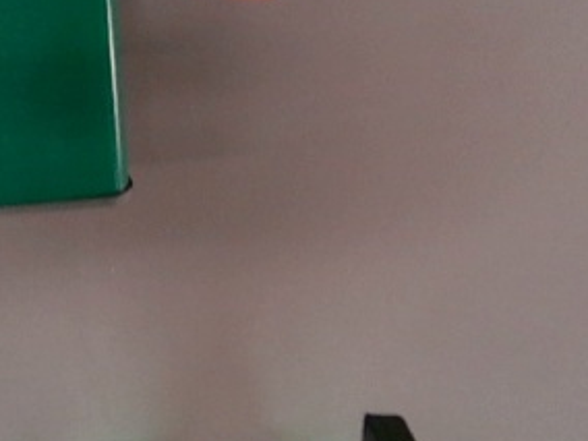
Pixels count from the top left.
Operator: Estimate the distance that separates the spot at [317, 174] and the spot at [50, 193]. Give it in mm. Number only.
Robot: 186
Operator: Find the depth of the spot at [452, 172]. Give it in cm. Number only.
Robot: 56
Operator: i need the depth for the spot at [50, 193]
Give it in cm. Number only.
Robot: 42
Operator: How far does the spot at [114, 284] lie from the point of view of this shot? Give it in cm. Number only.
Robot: 55
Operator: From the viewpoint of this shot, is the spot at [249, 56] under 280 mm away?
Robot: nope
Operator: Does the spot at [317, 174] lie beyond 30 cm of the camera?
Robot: yep
